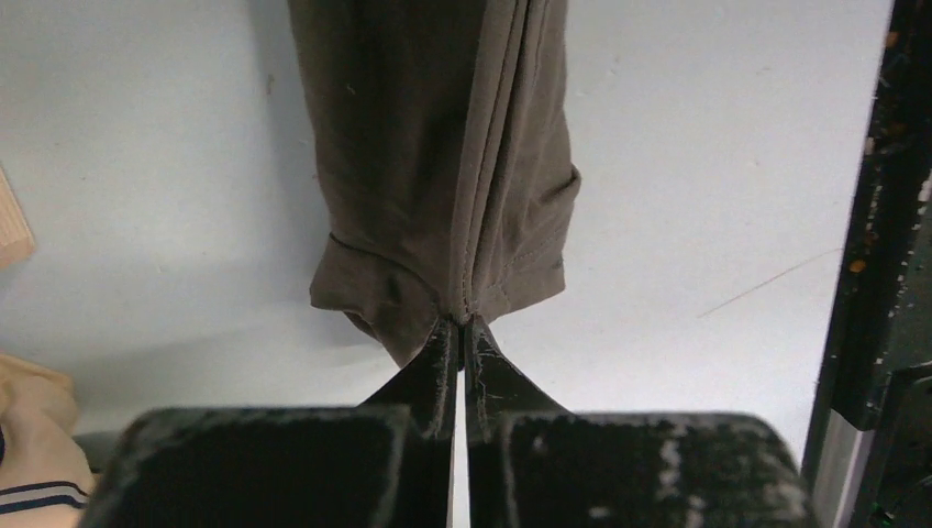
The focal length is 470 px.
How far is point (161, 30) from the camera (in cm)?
16.1
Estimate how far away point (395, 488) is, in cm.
3.5
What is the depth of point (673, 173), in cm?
20.4
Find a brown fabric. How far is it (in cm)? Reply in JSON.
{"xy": [435, 76], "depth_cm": 16.8}
